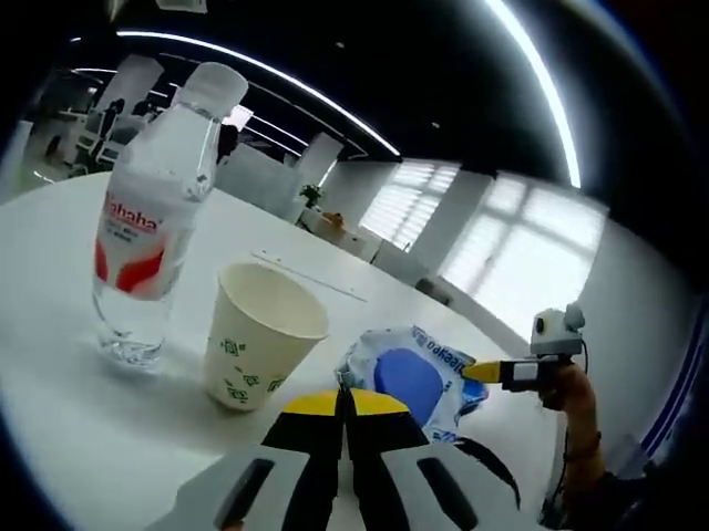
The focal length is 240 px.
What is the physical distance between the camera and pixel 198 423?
10.2 cm

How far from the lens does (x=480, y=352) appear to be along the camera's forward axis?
0.798m

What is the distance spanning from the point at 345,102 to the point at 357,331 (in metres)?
4.423

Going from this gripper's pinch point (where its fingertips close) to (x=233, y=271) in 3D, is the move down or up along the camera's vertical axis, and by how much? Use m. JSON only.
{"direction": "up", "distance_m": 0.056}

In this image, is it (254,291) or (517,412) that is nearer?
(254,291)

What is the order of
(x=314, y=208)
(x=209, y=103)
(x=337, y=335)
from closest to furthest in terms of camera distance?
(x=209, y=103), (x=337, y=335), (x=314, y=208)

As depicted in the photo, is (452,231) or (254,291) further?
(452,231)

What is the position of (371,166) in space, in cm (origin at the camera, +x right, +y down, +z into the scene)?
(52.9, -276.9, 520.7)

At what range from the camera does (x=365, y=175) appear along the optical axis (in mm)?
5249

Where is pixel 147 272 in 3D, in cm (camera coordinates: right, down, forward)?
(-9.1, -0.4, 7.7)

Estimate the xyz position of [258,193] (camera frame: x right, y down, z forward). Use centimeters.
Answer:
(-50.8, -48.9, 117.7)

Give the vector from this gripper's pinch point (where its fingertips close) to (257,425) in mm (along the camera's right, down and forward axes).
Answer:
(-60, 48, 5)

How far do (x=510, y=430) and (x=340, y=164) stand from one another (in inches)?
264.62

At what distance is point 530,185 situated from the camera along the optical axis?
2.097 meters

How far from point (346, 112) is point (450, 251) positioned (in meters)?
2.964

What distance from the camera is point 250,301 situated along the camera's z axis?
0.490 feet

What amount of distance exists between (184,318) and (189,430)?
110 millimetres

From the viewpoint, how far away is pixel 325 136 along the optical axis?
5.299m

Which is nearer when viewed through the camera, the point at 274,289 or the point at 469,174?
the point at 274,289

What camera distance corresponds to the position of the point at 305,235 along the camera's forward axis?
93.9 centimetres

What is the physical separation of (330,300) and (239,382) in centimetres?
32.0

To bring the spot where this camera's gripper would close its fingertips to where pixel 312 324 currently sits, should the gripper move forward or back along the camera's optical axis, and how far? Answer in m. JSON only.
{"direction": "forward", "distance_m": 0.023}

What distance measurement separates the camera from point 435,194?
10.926ft

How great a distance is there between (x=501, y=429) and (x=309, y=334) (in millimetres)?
398

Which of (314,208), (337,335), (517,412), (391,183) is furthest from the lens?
(391,183)

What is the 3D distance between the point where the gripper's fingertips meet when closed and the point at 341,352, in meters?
0.165

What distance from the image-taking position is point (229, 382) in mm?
115
